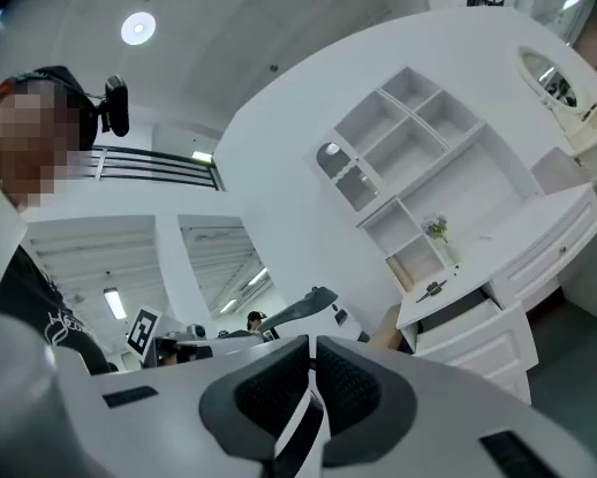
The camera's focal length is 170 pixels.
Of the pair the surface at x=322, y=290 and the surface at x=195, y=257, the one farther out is the surface at x=195, y=257.
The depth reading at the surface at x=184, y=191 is 1.8 metres.
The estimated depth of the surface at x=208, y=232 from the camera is 2.4 metres.
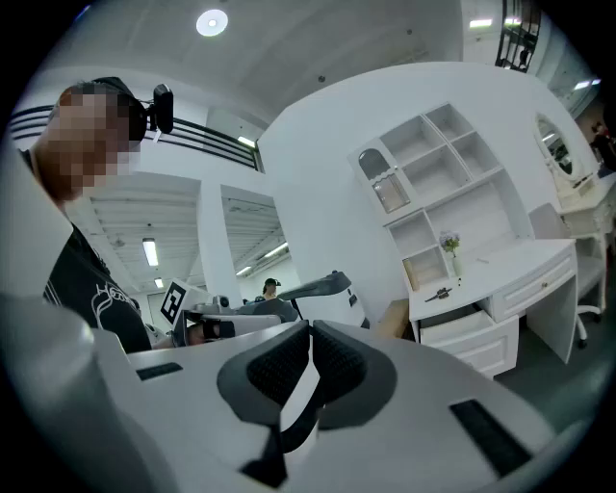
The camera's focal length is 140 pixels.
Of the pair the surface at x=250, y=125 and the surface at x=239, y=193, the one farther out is the surface at x=250, y=125.
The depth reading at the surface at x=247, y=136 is 2.7 metres.
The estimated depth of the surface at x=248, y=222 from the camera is 2.9 metres.
